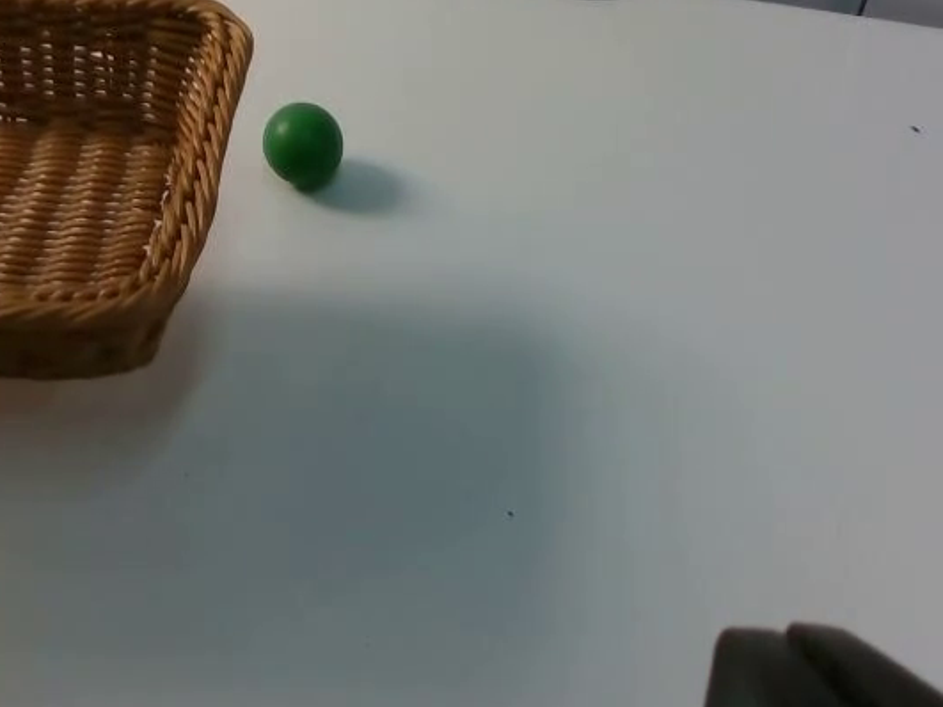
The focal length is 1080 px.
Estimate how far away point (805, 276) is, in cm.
55.2
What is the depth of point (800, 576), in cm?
43.8
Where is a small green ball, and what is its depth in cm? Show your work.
Position in the image: (301, 142)
Edge pixels: (271, 119), (337, 169)
Size in the image = √((337 − 271)² + (169 − 119)²) = 83 px
Actual size ≈ 4.3 cm
Depth = focal length × actual size ÷ size in the image = 1080 × 4.3 ÷ 83 = 56.0 cm
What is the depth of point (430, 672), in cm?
41.2
